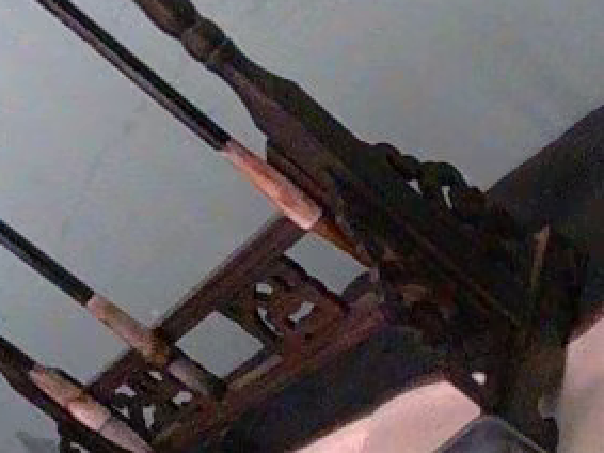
(1) distance from camera to the point at <427, 189>?
(A) 30.0 centimeters
(B) 13.7 centimeters
Solution: (A) 30.0 centimeters
(2) distance from camera to the point at <259, 221>?
(A) 195.7 centimeters
(B) 104.6 centimeters
(C) 366.2 centimeters
(D) 55.9 centimeters
Solution: (D) 55.9 centimeters
(3) distance from camera to the point at <287, 45>?
(A) 31.3 centimeters
(B) 45.9 centimeters
(C) 21.4 centimeters
(D) 67.3 centimeters
Solution: (B) 45.9 centimeters
(4) distance from camera to the point at <144, 345>?
(A) 21.6 centimeters
(B) 36.2 centimeters
(C) 60.6 centimeters
Solution: (B) 36.2 centimeters
(5) distance from camera to the point at <455, 445>?
(A) 5.4 centimeters
(B) 2.8 centimeters
(C) 10.5 centimeters
(D) 20.6 centimeters
Solution: (D) 20.6 centimeters
(6) distance from camera to the point at <543, 216>?
(A) 38.5 centimeters
(B) 77.4 centimeters
Solution: (A) 38.5 centimeters
(7) How far away from the viewer does the point at <477, 18> sit?
(A) 40.8 centimeters
(B) 20.7 centimeters
Solution: (A) 40.8 centimeters
